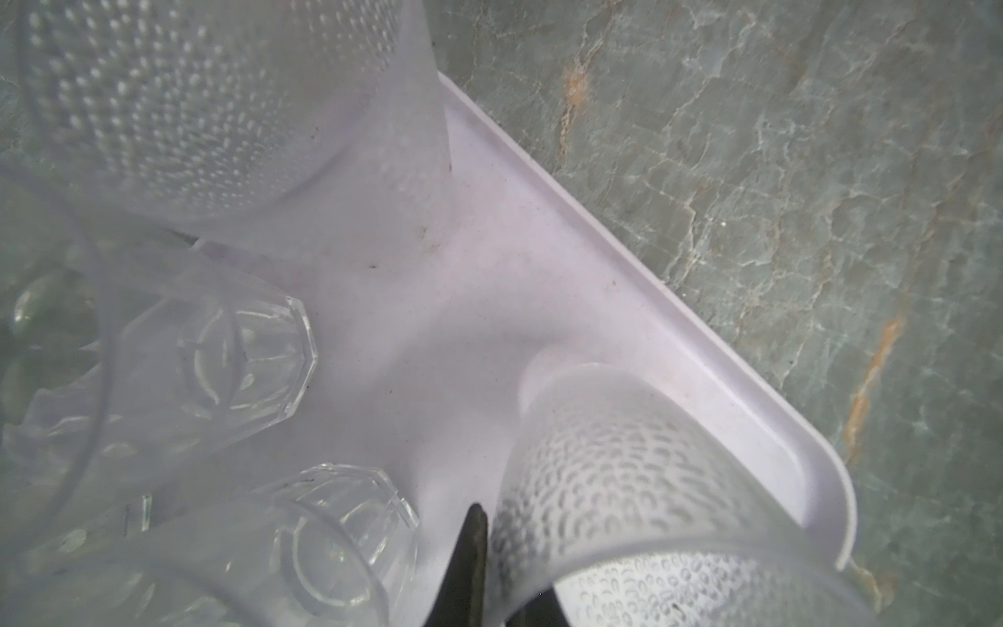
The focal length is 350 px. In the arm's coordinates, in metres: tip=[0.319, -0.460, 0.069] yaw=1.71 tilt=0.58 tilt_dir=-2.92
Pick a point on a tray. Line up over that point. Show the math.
Tray: pixel (444, 338)
Spot straight below the gripper: (502, 460)
Gap right in the image ≈ -0.025 m
Gap up in the image ≈ 0.050 m
Image right, in the arm's axes = (cos(yaw), sin(yaw)) = (cos(1.71), sin(1.71)) = (-0.139, 0.990)
Image up, in the arm's axes = (-sin(yaw), cos(yaw)) = (-0.990, -0.139)
Move = gap right × image right + gap up × image up = -0.025 × (-0.139, 0.990) + 0.050 × (-0.990, -0.139) = (-0.046, -0.032) m
Target = tip + move = (0.319, -0.460) + (-0.046, -0.032) = (0.273, -0.492) m
Length of the move = √((-0.046)² + (-0.032)²) = 0.056 m
Lined up to begin with (within 0.02 m)? 0.056 ≥ 0.02, so no
